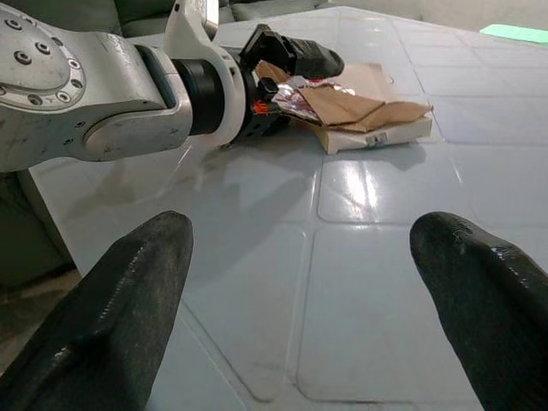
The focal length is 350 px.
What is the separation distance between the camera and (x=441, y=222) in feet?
0.295

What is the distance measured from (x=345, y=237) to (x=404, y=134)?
0.449 feet

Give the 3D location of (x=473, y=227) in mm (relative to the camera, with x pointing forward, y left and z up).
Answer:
(84, -49, -6)

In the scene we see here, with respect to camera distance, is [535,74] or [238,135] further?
[535,74]

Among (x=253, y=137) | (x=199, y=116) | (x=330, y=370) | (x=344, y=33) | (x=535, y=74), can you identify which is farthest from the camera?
(x=344, y=33)

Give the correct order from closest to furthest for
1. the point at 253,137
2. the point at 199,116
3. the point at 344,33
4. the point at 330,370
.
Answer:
the point at 330,370 → the point at 199,116 → the point at 253,137 → the point at 344,33

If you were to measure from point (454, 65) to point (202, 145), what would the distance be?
394 millimetres

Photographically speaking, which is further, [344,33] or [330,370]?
[344,33]

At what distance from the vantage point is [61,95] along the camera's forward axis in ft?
0.502

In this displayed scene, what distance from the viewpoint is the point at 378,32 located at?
63.9cm

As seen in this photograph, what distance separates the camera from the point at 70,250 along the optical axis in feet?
0.630

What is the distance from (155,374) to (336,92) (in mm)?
302

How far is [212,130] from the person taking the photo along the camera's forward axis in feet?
0.790

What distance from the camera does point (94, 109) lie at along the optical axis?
0.166 meters

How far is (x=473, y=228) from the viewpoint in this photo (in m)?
0.083

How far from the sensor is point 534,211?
225mm

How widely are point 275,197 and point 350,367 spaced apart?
0.393ft

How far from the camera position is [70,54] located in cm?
16.3

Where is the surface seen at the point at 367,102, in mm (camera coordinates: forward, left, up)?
(322, -88, 95)

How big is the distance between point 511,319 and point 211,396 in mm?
110

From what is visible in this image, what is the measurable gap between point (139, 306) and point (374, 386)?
109 millimetres

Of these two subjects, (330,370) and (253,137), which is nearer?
(330,370)

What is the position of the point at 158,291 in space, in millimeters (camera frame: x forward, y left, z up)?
(74, 25, -19)
